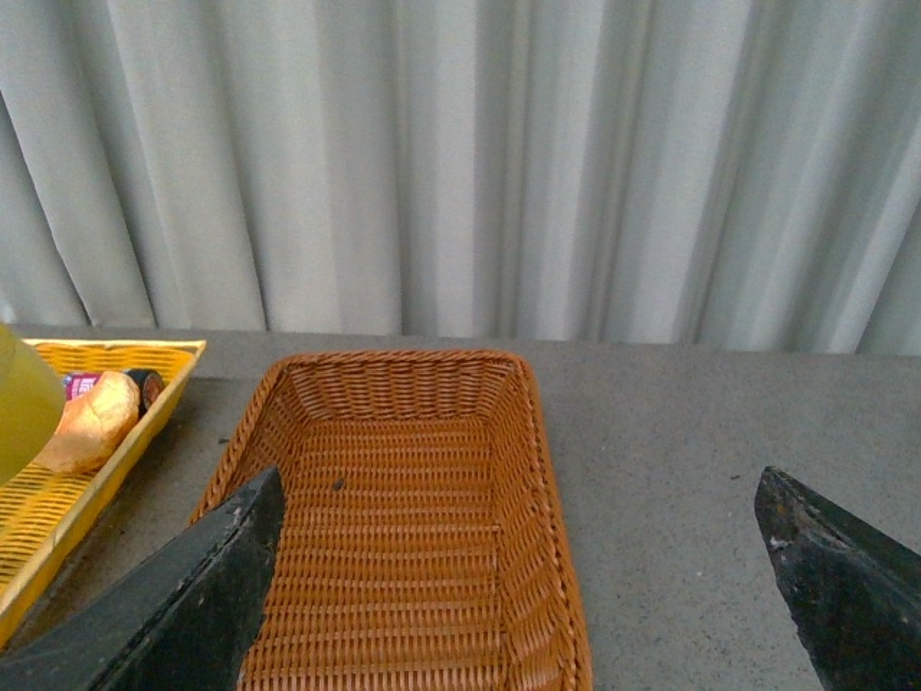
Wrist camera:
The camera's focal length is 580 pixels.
distance left right from fingers to the brown basket at pixel <426, 576>?
[A] right by 33mm
[B] left by 33mm
B
What forward advance puts the fingertips level with the brown basket at pixel <426, 576>?
[A] 127mm
[B] 85mm
[C] 190mm
C
